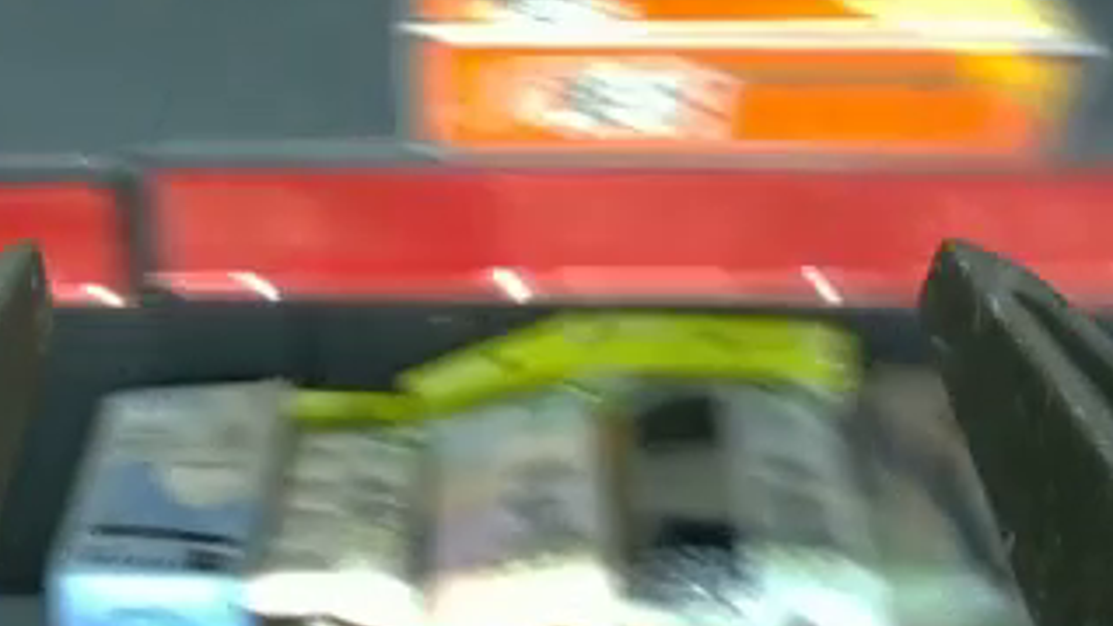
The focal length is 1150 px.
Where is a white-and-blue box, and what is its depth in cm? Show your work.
Location: (180, 473)
Endpoints: (73, 495), (263, 529)
Span in the image = sqrt((263 - 73)^2 + (529 - 495)^2) = 193 px
Physical span ≈ 12.6 cm
Distance = focal length * physical span / span in the image = 1150 * 12.6 / 193 = 75.1 cm
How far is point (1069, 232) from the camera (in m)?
0.357
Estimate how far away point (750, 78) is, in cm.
33.3
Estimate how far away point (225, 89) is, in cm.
39.6
